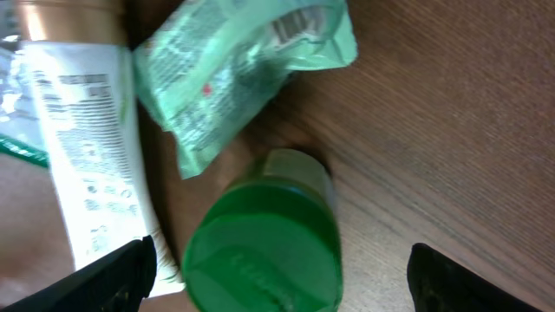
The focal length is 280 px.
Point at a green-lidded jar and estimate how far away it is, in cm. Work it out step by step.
Position in the image: (261, 265)
Edges: (197, 230), (337, 230)
Apparent size = 337 - 197 = 140 px
Physical size ~ 5.5 cm
Depth = focal length * physical size / apparent size = 280 * 5.5 / 140 = 11.0 cm
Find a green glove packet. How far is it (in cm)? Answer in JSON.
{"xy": [217, 61], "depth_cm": 13.2}
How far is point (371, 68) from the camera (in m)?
0.159
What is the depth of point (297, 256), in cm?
10.2
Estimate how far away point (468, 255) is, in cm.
18.3
